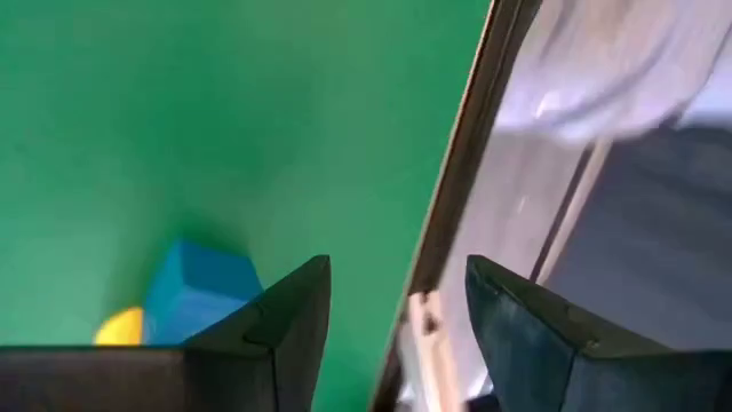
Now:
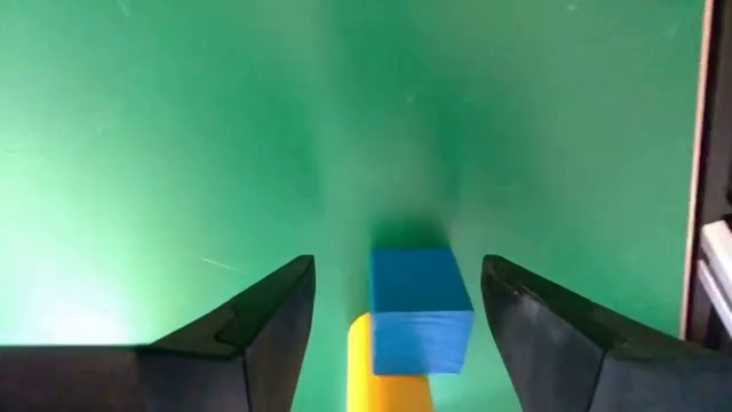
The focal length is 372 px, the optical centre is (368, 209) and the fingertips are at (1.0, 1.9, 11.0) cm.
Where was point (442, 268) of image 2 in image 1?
[240, 269]
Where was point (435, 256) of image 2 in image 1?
[233, 259]
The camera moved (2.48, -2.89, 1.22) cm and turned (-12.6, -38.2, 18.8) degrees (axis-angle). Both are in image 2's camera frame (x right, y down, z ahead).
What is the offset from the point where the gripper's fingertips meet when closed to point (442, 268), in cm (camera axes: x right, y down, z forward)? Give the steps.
Match in image 1: (240, 269)
Lens distortion: small
Corrected for the turn = (240, 269) rotated by (12.6, 38.2, -18.8) degrees = (507, 181)
Parallax in y = 181 − 268 = -87 px
Pixels from centre = 181 − 209 = -28 px
Depth = (focal length × move down − pixels from centre × move ahead) ÷ parallax = (372 × (-2.89) − (-28) × 1.22) ÷ (-87) = (-1075.08 − (-34.16)) ÷ (-87) = -1040.92 ÷ (-87) = 12.0 cm
Right of the camera = (x − centre x) × depth ÷ focal length = (442 − 368) × 12.0 ÷ 372 = 2.4 cm
Down from the camera = (y − centre y) × depth ÷ focal length = (268 − 209) × 12.0 ÷ 372 = 1.9 cm
Offset = (right, down, depth) − fingertips = (2.4, 1.9, 12.0) − (1.0, 1.9, 11.0) = (1.4, 0.0, 1.0) cm
Would closing now pinch that exact spot? maybe
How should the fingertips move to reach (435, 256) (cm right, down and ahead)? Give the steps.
Match in image 1: (233, 259)
Lens distortion: small
Corrected for the turn = (233, 259) rotated by (12.6, 38.2, -18.8) degrees = (497, 174)
Parallax in y = 174 − 256 = -82 px
Pixels from centre = 174 − 209 = -35 px
Depth = (focal length × move down − pixels from centre × move ahead) ÷ parallax = (372 × (-2.89) − (-35) × 1.22) ÷ (-82) = (-1075.08 − (-42.7)) ÷ (-82) = -1032.38 ÷ (-82) = 12.6 cm
Right of the camera = (x − centre x) × depth ÷ focal length = (435 − 368) × 12.6 ÷ 372 = 2.3 cm
Down from the camera = (y − centre y) × depth ÷ focal length = (256 − 209) × 12.6 ÷ 372 = 1.6 cm
Offset = (right, down, depth) − fingertips = (2.3, 1.6, 12.6) − (1.0, 1.9, 11.0) = (1.3, -0.3, 1.6) cm
Would closing now pinch that exact spot? no
